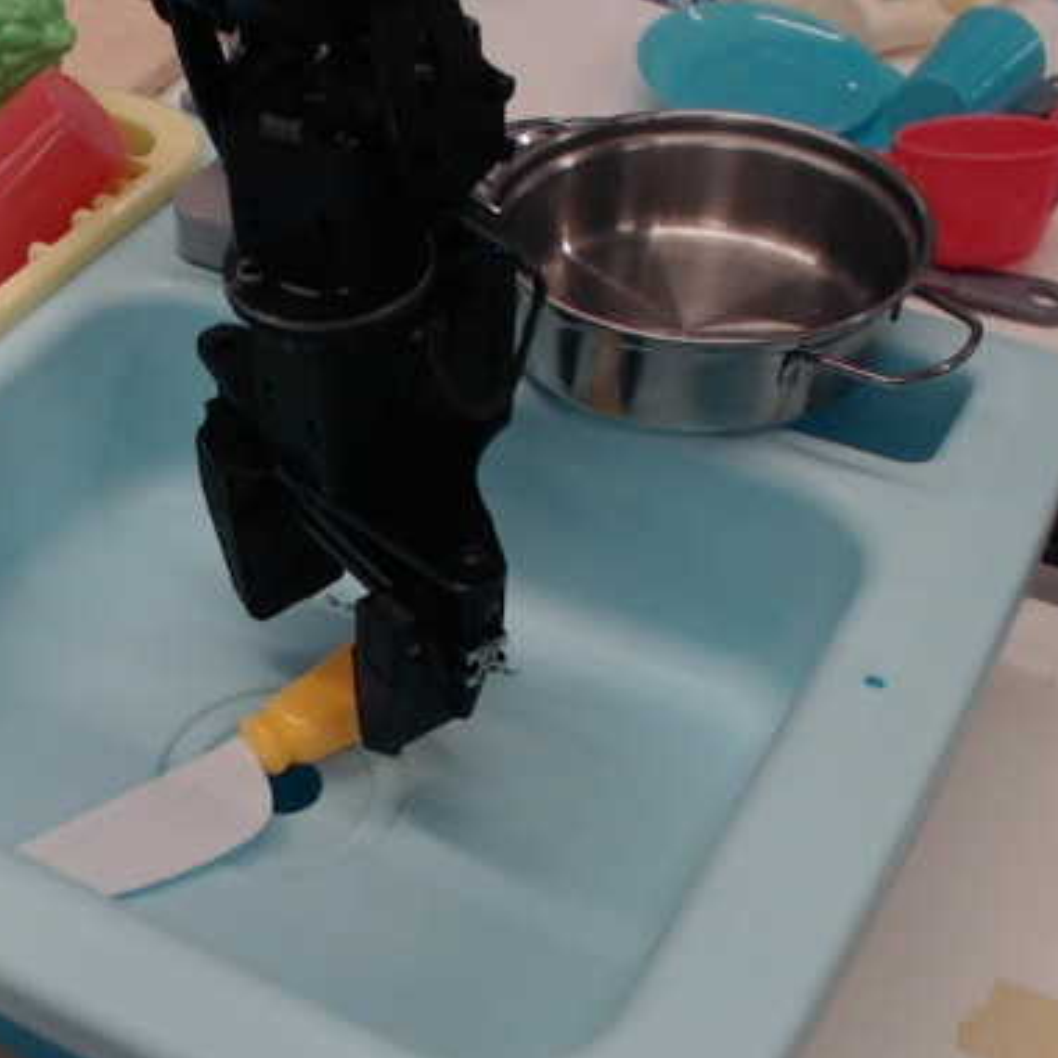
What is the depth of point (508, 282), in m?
0.329
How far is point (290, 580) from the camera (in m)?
0.409
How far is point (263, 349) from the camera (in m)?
0.335
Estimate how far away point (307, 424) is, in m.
0.333
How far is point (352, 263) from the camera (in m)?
0.301
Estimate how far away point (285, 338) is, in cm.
31.0
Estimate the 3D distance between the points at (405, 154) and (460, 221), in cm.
4.5
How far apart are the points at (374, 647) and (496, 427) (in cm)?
5.3
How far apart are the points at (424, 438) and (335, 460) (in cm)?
2.2
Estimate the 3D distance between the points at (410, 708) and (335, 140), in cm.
13.1
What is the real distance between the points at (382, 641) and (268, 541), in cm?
6.6
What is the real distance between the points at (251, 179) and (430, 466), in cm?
7.2
